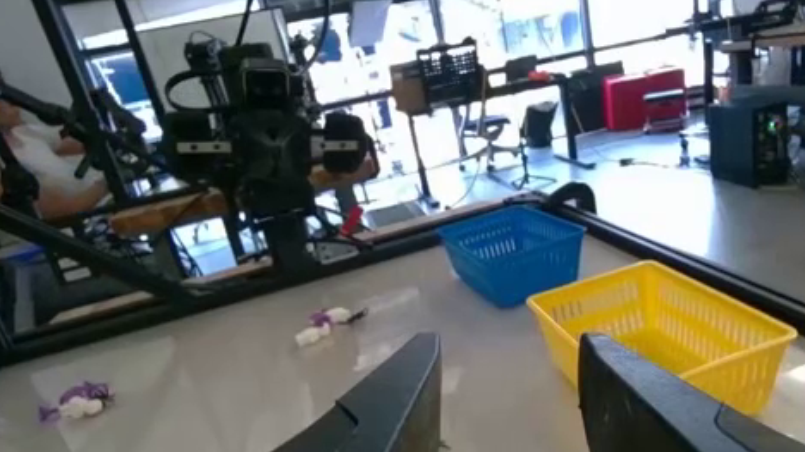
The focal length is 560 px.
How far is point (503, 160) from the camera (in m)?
3.557
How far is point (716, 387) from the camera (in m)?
0.315
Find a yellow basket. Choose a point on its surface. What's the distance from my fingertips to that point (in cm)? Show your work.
Where the fingertips would meet: pixel (522, 366), depth ≈ 10.9 cm
Yellow basket: pixel (697, 332), depth ≈ 39.8 cm
Ahead = object depth - fingertip depth = 39.8 - 10.9 = 28.9 cm
Right of the fingertips ≈ 15.3 cm
Down from the fingertips ≈ 2.6 cm
Distance = √(ahead² + right² + down²) = √(28.9² + 15.3² + 2.6²) = 32.8 cm
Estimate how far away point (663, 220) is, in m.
3.040
